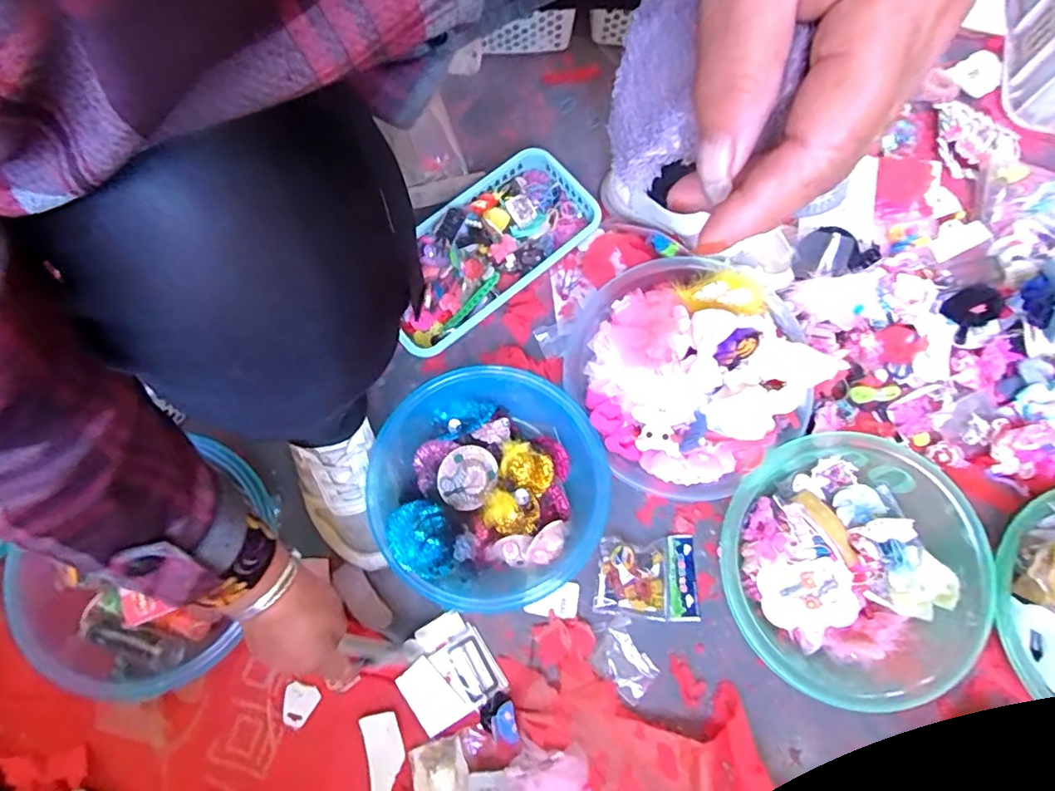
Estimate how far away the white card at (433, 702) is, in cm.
54.0
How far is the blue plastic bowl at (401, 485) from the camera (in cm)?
55.3
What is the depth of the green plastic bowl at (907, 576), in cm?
53.7
